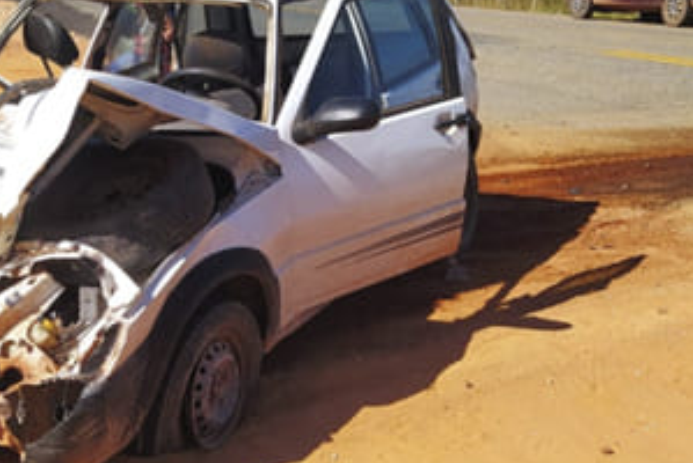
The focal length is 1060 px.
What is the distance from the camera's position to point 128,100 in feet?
12.7

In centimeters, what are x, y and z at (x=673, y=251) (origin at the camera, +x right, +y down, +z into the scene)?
(211, 13, 715)

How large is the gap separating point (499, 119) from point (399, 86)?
265 inches

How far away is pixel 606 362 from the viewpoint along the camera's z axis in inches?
209

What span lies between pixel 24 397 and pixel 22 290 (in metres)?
0.40

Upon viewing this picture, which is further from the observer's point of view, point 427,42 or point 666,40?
point 666,40

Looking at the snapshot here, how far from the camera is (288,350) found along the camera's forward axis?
17.9 ft

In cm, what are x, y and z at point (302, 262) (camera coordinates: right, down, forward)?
(-20, 14, 484)

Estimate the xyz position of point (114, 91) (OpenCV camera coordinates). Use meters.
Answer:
(-0.84, -0.51, 3.77)

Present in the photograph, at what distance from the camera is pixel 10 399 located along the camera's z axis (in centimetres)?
371

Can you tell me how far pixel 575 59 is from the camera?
17.3 metres

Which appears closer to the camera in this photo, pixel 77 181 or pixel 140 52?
pixel 77 181

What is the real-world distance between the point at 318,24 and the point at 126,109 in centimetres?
143

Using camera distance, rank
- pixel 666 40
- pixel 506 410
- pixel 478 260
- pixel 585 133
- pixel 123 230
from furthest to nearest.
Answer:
pixel 666 40 → pixel 585 133 → pixel 478 260 → pixel 506 410 → pixel 123 230

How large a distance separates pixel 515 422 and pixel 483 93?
9709 mm

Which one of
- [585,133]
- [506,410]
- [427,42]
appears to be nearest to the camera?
[506,410]

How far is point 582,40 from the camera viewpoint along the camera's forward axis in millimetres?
20186

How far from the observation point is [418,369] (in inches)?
207

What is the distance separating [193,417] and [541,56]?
14.6 metres

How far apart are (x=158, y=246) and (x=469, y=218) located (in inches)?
108

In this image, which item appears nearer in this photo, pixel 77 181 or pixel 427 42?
pixel 77 181

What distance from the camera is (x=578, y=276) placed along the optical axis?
670 centimetres

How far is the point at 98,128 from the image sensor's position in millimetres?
4223
